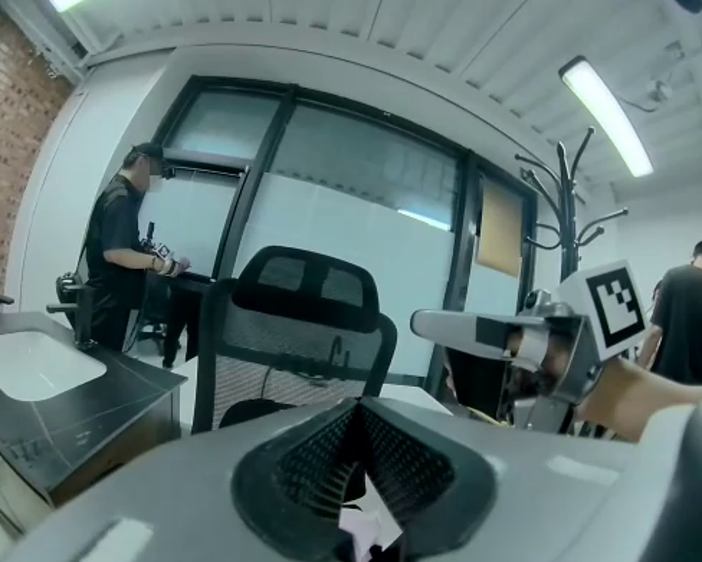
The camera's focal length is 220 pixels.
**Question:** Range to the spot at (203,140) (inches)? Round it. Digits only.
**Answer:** 54

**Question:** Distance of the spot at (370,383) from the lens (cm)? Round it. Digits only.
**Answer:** 55

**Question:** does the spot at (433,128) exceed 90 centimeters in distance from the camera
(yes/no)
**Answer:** Yes.

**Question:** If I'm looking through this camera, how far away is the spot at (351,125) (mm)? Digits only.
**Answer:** 1605

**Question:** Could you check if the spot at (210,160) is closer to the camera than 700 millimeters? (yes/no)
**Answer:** No.

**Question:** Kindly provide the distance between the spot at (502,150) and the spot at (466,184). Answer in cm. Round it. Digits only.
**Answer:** 52

